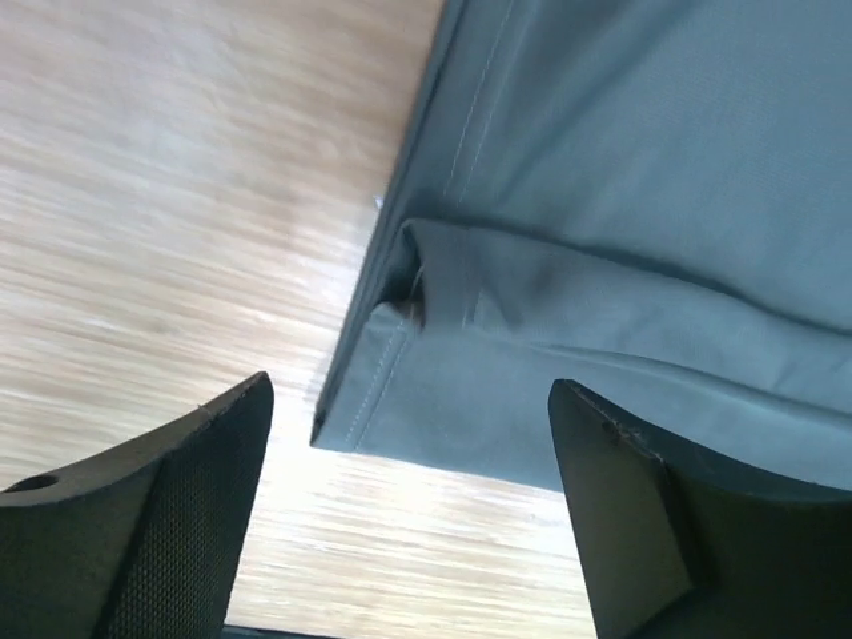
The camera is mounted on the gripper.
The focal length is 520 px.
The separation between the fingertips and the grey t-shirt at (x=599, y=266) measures 9.1 cm.
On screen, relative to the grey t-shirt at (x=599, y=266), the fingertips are lower.
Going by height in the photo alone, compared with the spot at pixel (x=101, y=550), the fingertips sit higher.
